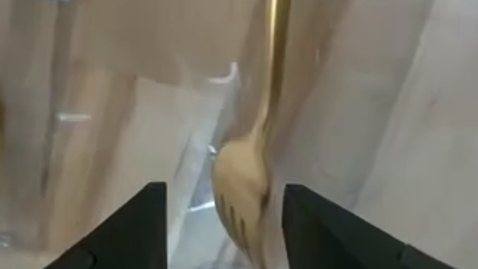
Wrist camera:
<question>How far are the pincers' tips from the gold fork located at 241,170 (inches)? A rough figure will do.</question>
<answer>around 1 inch</answer>
